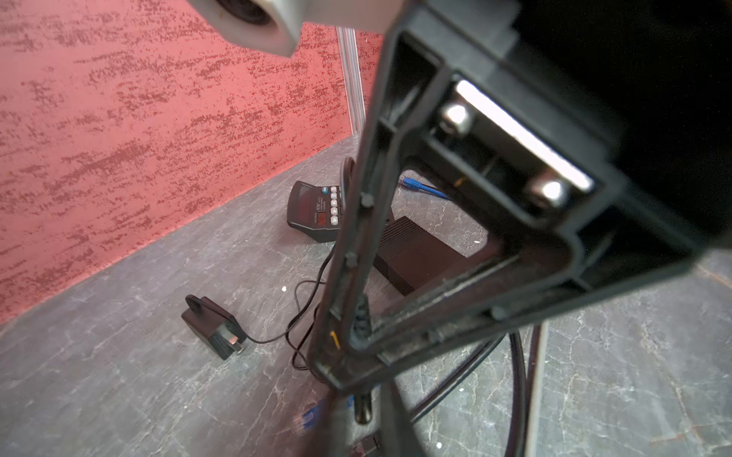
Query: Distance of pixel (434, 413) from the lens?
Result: 7.1 in
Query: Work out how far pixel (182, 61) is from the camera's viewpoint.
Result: 16.3 in
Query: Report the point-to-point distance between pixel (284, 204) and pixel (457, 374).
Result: 14.4 in
